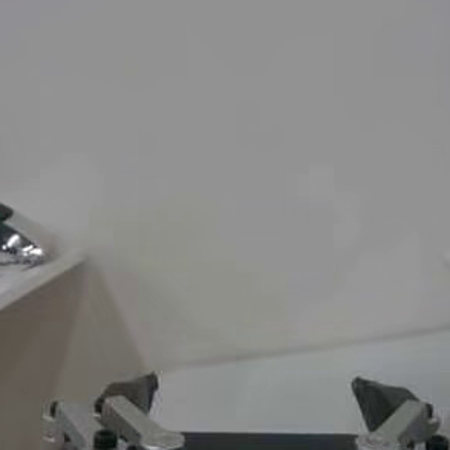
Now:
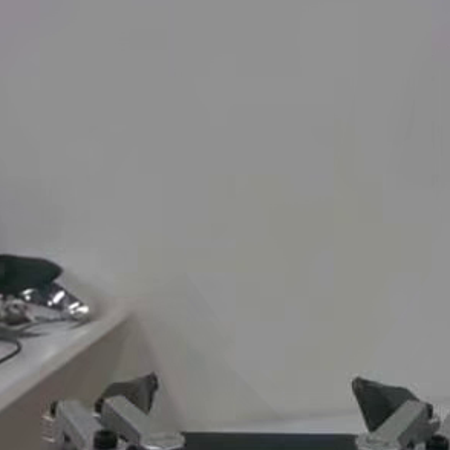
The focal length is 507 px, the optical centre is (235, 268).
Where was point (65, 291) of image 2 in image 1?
[18, 234]
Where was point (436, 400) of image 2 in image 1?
[389, 333]
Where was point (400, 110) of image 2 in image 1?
[354, 41]
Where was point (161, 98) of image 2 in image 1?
[110, 31]
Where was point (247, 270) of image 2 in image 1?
[202, 209]
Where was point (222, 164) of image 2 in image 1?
[175, 100]
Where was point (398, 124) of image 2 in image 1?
[352, 56]
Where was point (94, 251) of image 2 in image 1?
[47, 193]
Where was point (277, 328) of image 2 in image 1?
[234, 267]
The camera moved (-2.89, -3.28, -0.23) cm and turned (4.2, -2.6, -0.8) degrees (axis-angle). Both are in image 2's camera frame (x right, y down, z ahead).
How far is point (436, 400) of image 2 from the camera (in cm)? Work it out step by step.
Same point in image 1: (389, 333)
Lens distortion: small
Corrected for the turn = (389, 333) rotated by (-4.2, 2.6, 0.8) degrees = (415, 375)
Shift in y = 375 - 400 = -25 px
Pixels from centre = 375 - 268 = 107 px
Depth = (focal length × move down - pixels from centre × move ahead) / shift = (507 × (-3.28) - 107 × (-0.23)) / (-25) = (-1662.96 - (-24.61)) / (-25) = -1638.35 / (-25) = 65.5 cm
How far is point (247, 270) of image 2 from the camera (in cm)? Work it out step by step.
Same point in image 1: (202, 209)
Lens distortion: small
Corrected for the turn = (202, 209) rotated by (-4.2, 2.6, 0.8) degrees = (226, 246)
Shift in y = 246 - 270 = -24 px
Pixels from centre = 246 - 268 = -22 px
Depth = (focal length × move down - pixels from centre × move ahead) / shift = (507 × (-3.28) - (-22) × (-0.23)) / (-24) = (-1662.96 - 5.06) / (-24) = -1668.02 / (-24) = 69.5 cm
